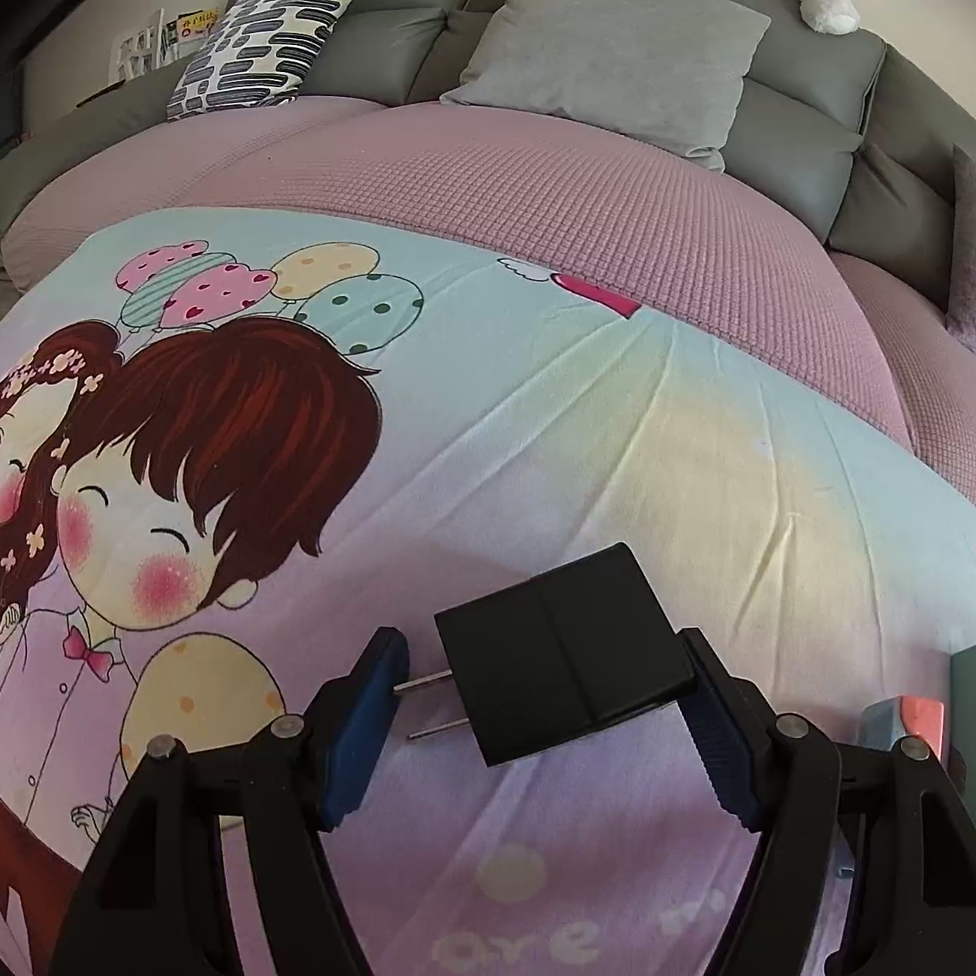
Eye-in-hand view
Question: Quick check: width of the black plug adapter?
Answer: 49 mm

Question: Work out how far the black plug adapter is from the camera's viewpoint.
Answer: 95 mm

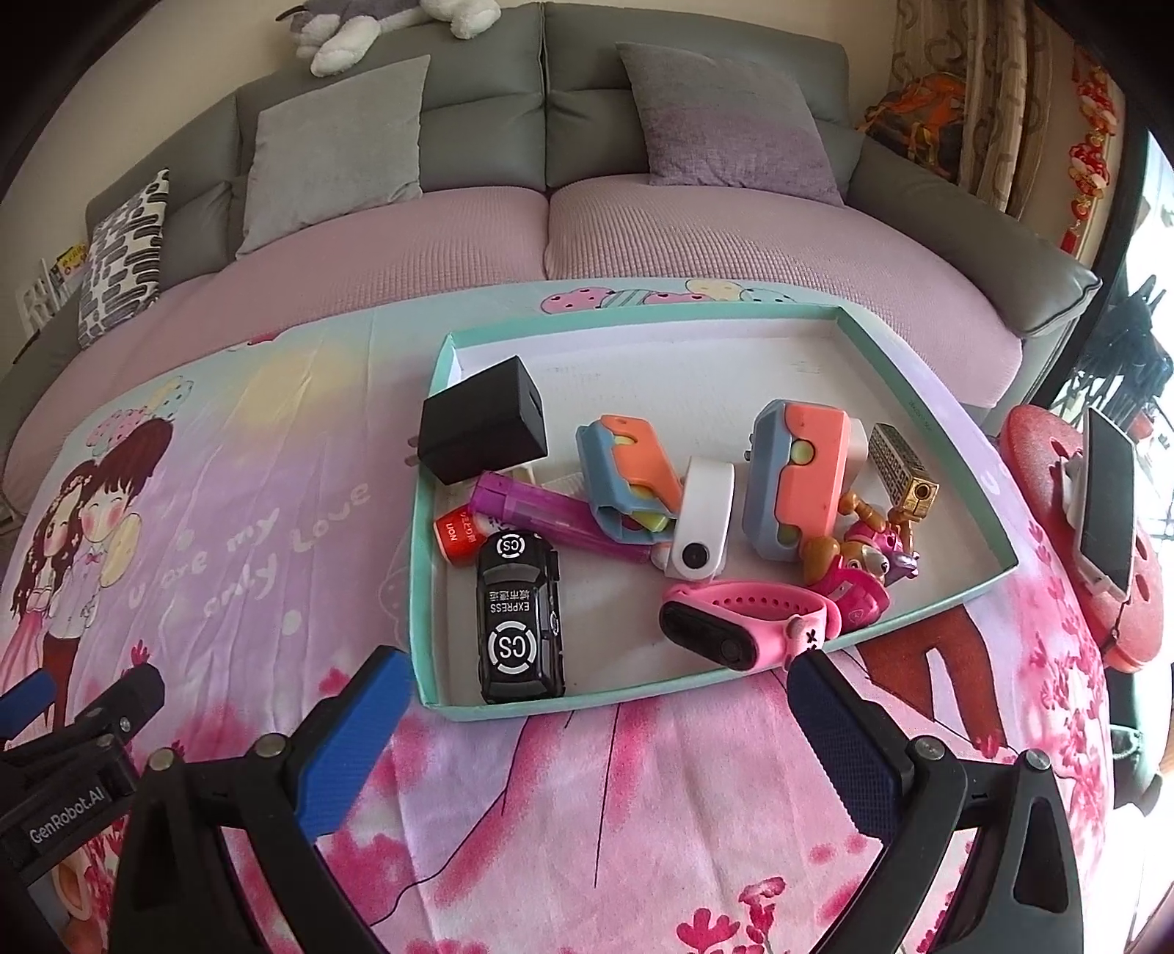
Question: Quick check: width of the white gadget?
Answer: 19 mm

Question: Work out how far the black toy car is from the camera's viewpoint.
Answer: 156 mm

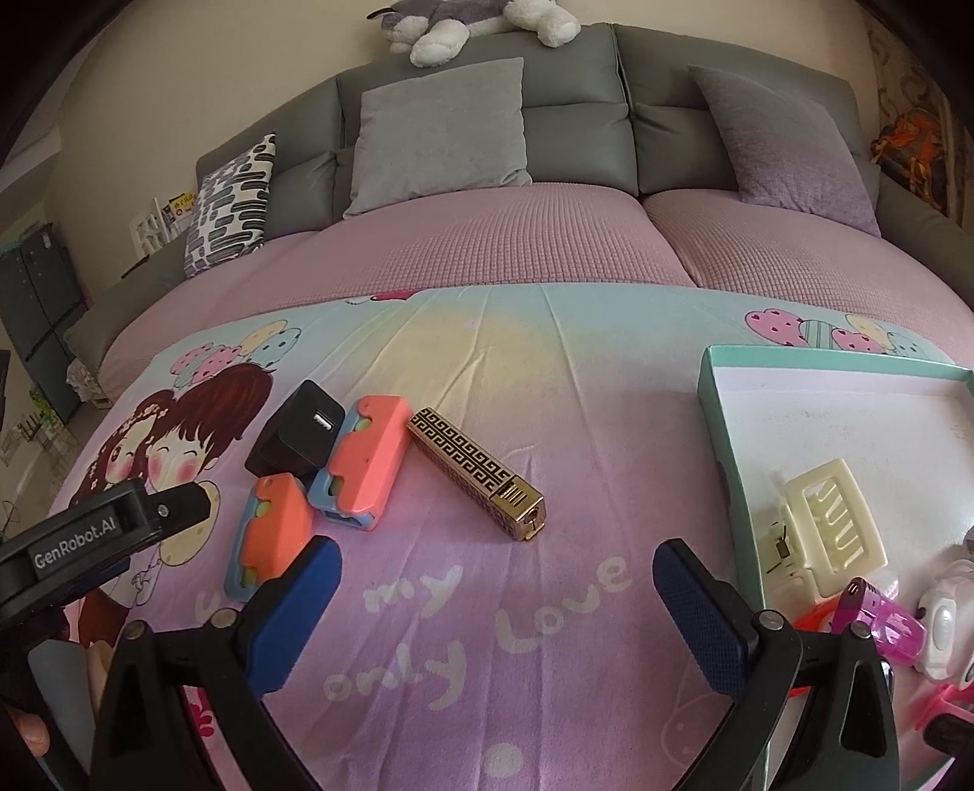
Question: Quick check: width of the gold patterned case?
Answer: 19 mm

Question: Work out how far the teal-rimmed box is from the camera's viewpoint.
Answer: 149 mm

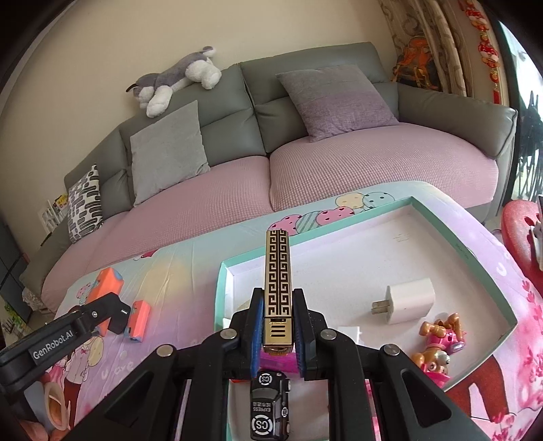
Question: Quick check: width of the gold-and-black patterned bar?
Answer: 15 mm

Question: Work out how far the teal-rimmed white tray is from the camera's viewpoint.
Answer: 270 mm

